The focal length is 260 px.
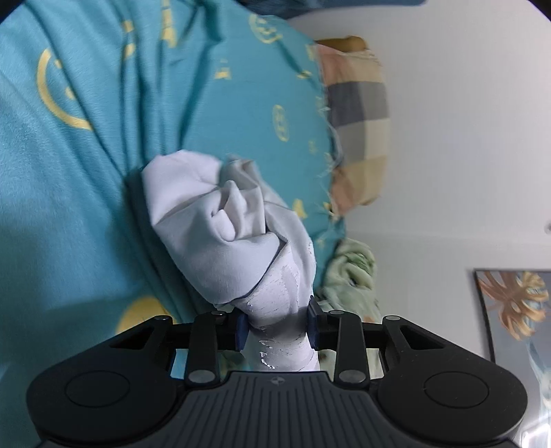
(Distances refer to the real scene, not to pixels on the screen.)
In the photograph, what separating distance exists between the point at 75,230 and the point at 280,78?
0.465 metres

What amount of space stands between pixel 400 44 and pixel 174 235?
133.0 centimetres

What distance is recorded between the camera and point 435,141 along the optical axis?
1.070 metres

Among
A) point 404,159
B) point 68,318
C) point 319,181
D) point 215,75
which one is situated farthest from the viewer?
point 404,159

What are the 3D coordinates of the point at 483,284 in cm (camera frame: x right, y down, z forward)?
(105.5, 22.4, 99.5)

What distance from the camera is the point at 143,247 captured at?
174 millimetres

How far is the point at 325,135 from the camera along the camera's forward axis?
82.1 centimetres

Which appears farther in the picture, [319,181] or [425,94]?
[425,94]

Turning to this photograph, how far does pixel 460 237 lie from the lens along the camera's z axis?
132.4 cm

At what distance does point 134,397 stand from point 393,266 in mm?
1415

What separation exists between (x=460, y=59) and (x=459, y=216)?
907mm

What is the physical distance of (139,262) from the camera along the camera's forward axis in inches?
6.87

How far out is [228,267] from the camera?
0.370 ft

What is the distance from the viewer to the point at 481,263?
112.3cm

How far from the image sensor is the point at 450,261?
47.54 inches

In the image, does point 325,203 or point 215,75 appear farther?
point 325,203

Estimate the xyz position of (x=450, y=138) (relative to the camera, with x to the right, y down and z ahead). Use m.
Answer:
(0.889, -0.528, 1.030)

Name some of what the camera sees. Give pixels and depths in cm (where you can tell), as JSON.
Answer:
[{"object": "pale green blanket", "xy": [351, 275], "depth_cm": 91.9}, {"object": "checked pillow", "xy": [358, 120], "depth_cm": 90.8}, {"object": "teal sheet", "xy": [85, 206], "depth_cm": 13.2}, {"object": "T-shirt", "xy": [220, 234]}]
